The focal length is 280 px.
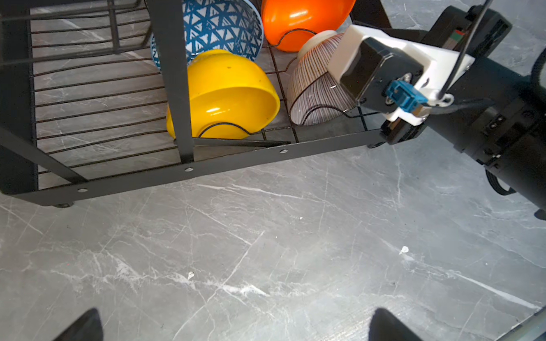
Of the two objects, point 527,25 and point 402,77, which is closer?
point 402,77

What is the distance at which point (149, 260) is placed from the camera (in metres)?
0.274

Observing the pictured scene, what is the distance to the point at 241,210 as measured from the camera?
0.309 metres

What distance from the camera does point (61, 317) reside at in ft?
0.793

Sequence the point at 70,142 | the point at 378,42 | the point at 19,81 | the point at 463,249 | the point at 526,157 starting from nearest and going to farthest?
the point at 378,42 → the point at 526,157 → the point at 19,81 → the point at 70,142 → the point at 463,249

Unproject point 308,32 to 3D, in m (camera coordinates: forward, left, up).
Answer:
(0.366, -0.043, 0.168)

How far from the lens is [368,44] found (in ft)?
0.557

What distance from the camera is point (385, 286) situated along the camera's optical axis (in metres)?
0.325

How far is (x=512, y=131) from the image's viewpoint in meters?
0.213

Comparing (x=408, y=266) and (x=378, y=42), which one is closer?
(x=378, y=42)

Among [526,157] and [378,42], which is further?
[526,157]

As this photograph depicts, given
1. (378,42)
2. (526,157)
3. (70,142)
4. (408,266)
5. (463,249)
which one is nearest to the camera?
(378,42)

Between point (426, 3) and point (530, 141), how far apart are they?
1.146ft

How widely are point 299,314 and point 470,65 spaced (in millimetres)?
254

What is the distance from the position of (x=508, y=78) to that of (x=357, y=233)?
0.189 metres

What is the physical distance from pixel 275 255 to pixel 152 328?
0.463 feet

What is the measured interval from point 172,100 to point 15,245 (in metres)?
0.250

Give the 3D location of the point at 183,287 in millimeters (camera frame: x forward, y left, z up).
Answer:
(275, 93, -113)

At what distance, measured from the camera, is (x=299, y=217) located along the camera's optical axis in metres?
0.323

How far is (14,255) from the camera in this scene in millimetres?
244

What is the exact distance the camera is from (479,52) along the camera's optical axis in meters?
0.220

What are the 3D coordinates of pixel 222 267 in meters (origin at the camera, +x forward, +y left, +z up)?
(0.289, 0.056, -0.097)

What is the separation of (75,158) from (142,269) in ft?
0.448
